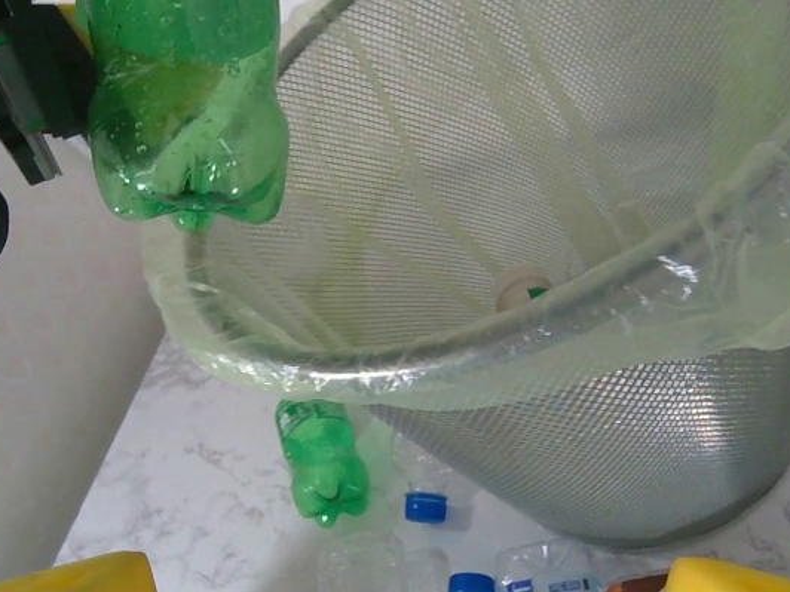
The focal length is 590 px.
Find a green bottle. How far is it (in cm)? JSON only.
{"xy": [187, 126], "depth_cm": 17.3}
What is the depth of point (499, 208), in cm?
40.0
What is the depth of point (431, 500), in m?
0.420
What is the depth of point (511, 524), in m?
0.411
